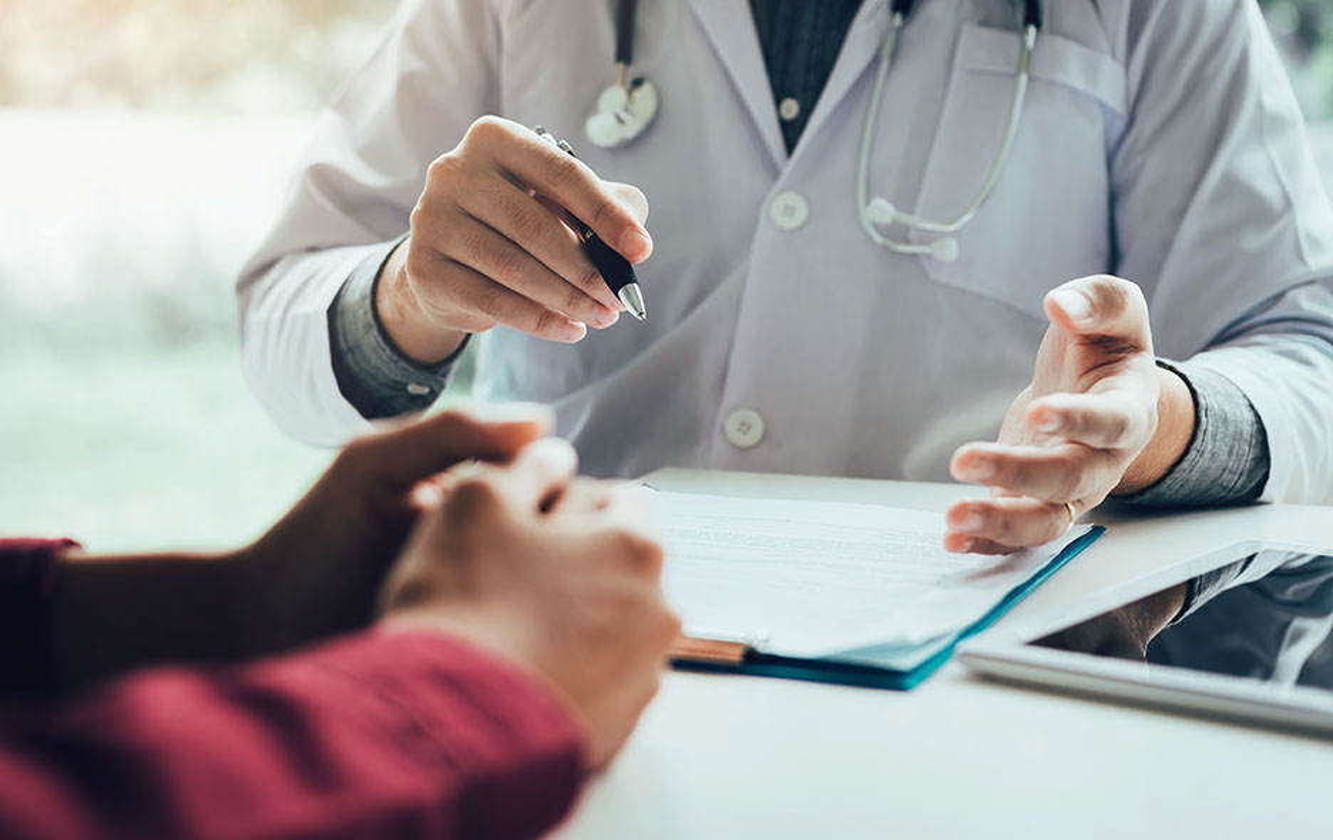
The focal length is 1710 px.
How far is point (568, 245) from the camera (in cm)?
93.5
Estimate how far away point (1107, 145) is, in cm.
118.3
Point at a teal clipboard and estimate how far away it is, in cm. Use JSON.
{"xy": [876, 672], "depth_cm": 70.1}
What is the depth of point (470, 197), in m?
0.953
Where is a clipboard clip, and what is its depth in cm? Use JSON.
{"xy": [715, 649], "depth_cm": 72.1}
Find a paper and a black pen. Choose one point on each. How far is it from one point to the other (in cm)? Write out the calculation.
Paper: at (825, 574), depth ≈ 81.0 cm
Black pen: at (605, 252), depth ≈ 92.4 cm
Offset across the image ≈ 19.6 cm
Depth offset = 92.4 − 81.0 = 11.4 cm
Total distance = √(offset across the image² + depth offset²) = √(19.6² + 11.4²) = 22.7 cm
